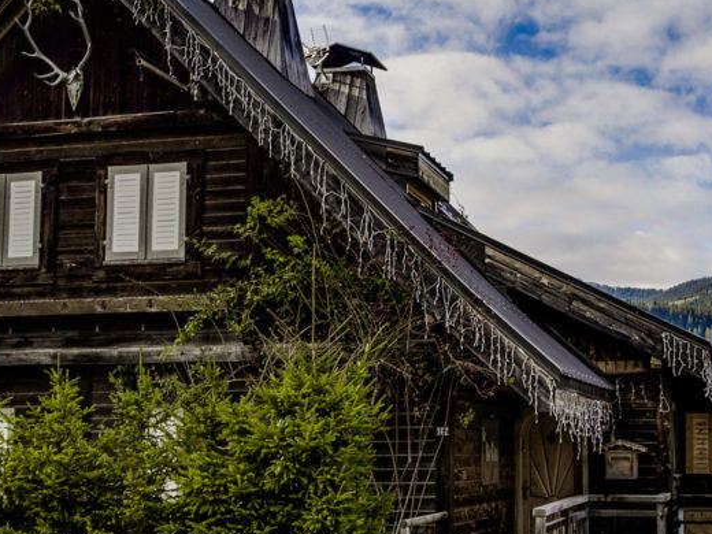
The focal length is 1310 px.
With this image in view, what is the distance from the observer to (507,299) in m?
16.9

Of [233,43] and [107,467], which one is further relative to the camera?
[233,43]

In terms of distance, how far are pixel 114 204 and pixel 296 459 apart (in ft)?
20.2

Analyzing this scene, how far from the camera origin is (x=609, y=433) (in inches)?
681

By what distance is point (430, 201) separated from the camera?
20.5 metres

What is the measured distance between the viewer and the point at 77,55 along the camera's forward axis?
15.3 metres

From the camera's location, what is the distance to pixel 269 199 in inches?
566

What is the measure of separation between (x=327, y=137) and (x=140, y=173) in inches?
88.4

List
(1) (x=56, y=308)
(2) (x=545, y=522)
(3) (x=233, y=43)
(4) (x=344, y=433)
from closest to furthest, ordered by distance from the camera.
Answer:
(4) (x=344, y=433) < (2) (x=545, y=522) < (1) (x=56, y=308) < (3) (x=233, y=43)

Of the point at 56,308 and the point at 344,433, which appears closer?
the point at 344,433

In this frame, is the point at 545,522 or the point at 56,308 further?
the point at 56,308

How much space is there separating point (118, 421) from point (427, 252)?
331 cm

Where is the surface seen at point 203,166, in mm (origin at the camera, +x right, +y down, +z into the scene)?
(-1724, -1137, 14699)

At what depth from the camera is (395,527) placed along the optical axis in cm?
1285

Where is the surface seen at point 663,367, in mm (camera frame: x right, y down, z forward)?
(3883, 1271, 17062)

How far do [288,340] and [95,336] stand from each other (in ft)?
8.25

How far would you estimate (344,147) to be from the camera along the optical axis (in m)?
16.7

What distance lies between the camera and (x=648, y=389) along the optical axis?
1733cm

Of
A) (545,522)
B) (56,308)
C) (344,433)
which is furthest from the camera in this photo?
(56,308)

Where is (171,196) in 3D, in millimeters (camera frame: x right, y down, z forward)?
(-2092, -801, 14765)

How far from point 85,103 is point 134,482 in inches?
248

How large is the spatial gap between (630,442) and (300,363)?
817 cm

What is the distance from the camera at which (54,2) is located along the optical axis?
14797 millimetres
